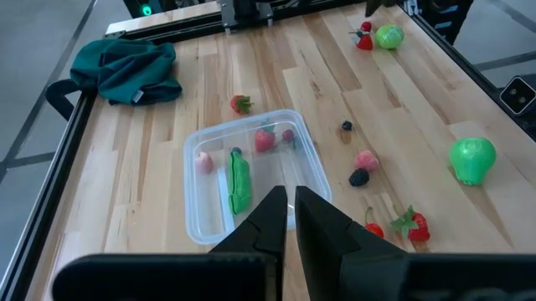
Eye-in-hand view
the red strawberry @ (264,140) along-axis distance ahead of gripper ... 32.6 cm
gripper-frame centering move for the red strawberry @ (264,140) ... left by 2.1 cm / down by 7.5 cm
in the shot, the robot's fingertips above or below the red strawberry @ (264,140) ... below
